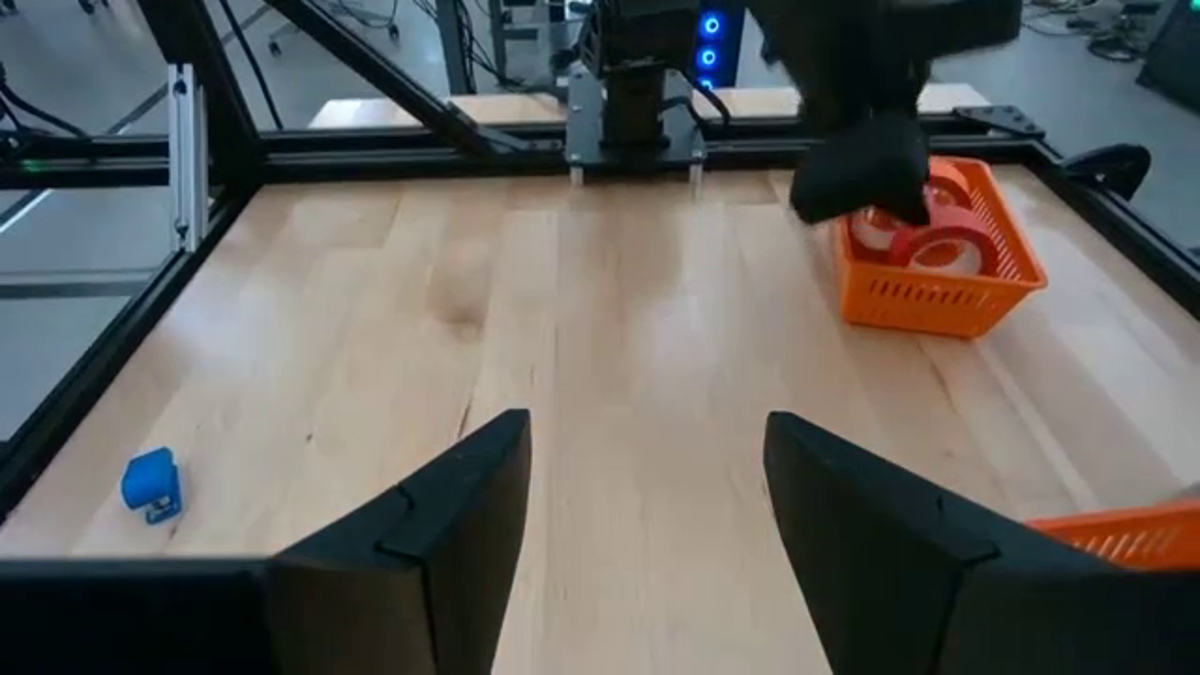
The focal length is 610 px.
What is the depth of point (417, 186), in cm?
54.5
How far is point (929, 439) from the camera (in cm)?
33.6
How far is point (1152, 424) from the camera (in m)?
0.339
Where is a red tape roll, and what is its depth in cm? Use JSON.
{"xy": [947, 246], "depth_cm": 37.6}
